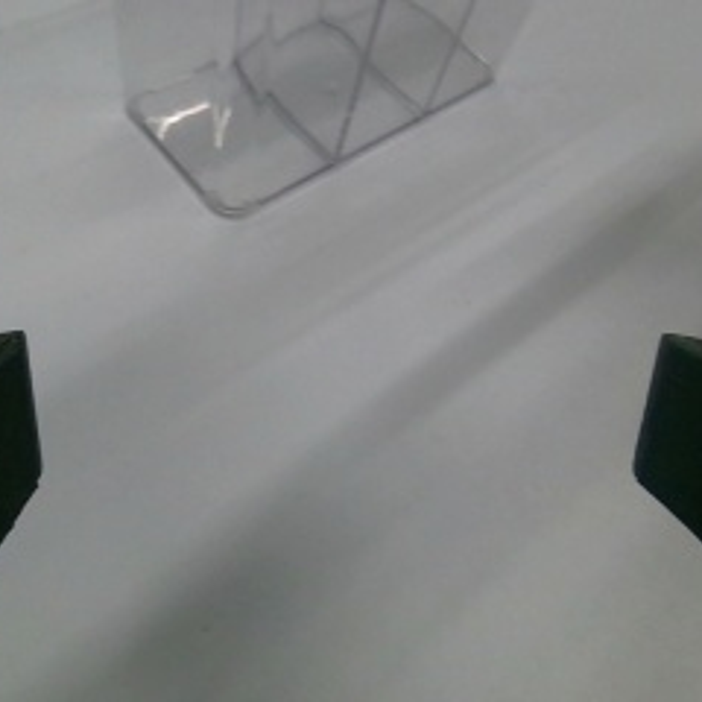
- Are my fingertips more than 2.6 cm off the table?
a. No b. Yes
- b
